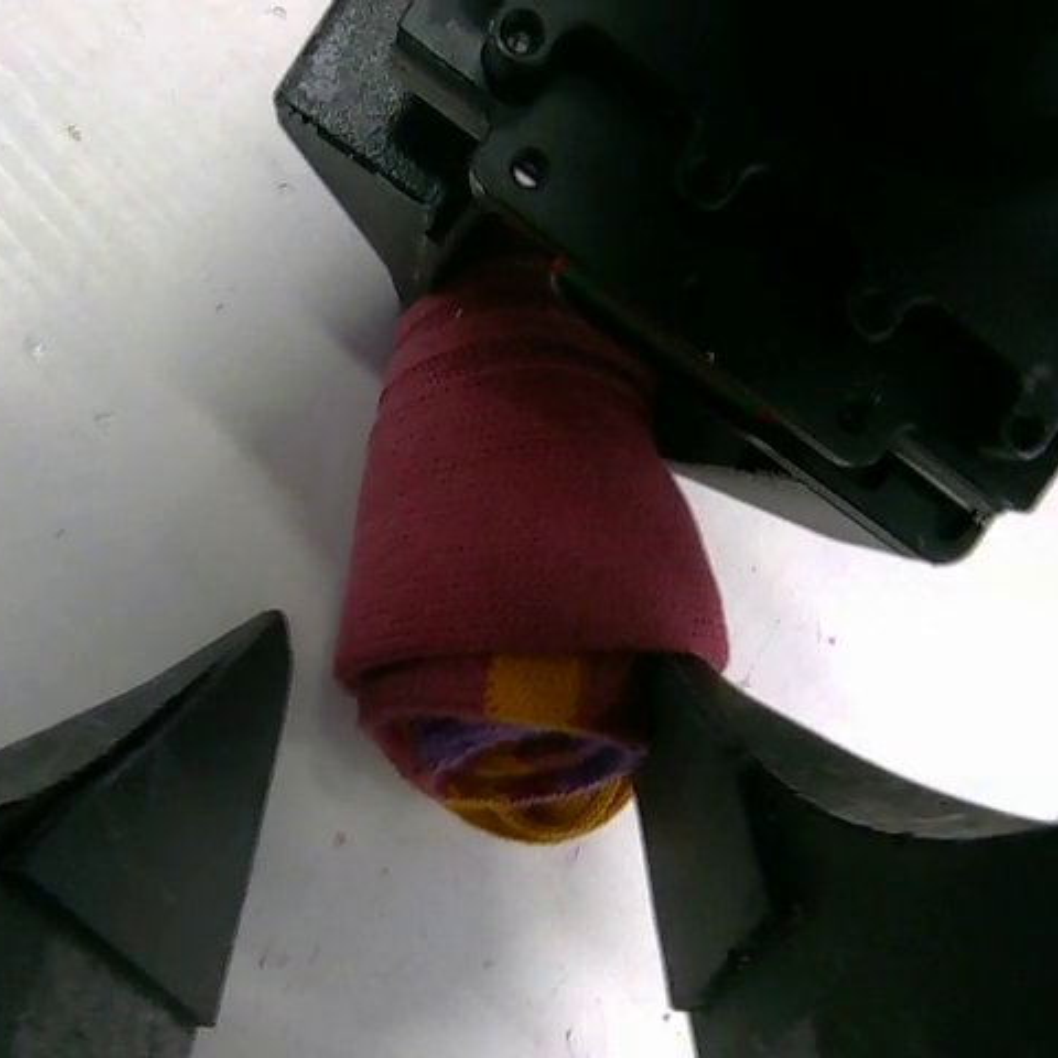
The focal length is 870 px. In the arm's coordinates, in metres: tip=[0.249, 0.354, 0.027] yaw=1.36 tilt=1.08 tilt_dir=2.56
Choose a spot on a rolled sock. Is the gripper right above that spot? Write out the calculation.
Rolled sock: pixel (519, 508)
Spot straight below the gripper: (449, 632)
Gap right in the image ≈ -0.004 m
Gap up in the image ≈ 0.020 m
Image right, in the arm's axes = (cos(yaw), sin(yaw)) = (cos(1.36), sin(1.36)) = (0.209, 0.978)
Image up, in the arm's axes = (-sin(yaw), cos(yaw)) = (-0.978, 0.209)
Move = gap right × image right + gap up × image up = -0.004 × (0.209, 0.978) + 0.020 × (-0.978, 0.209) = (-0.020, 0.000) m
New position = tip + move = (0.249, 0.354) + (-0.020, 0.000) = (0.229, 0.354) m
Length of the move = √((-0.020)² + 0.000²) = 0.02000 m
Lined up (within 0.02 m)? 0.02000 ≥ 0.02, so no
